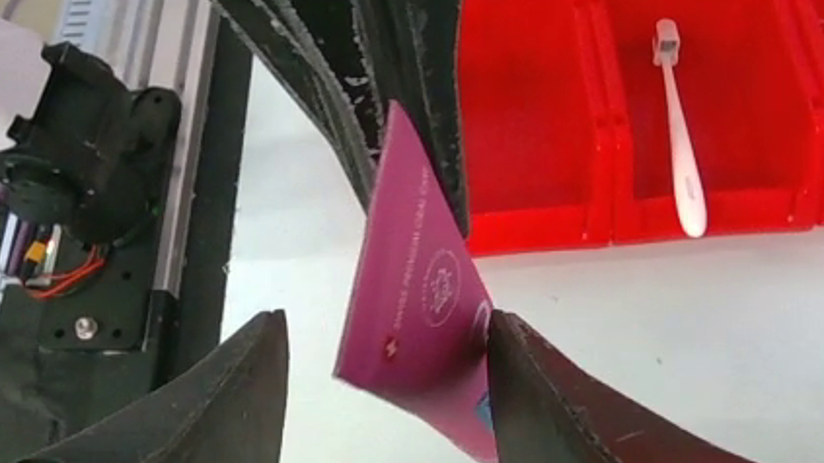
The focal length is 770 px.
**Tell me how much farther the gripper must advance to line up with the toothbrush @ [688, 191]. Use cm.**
Around 21.9 cm forward.

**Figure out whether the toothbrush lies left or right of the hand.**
The toothbrush? right.

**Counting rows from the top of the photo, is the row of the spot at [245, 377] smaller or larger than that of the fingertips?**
The row number is larger for the spot at [245, 377].

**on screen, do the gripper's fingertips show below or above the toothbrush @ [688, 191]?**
In the image, the gripper's fingertips are below the toothbrush @ [688, 191].

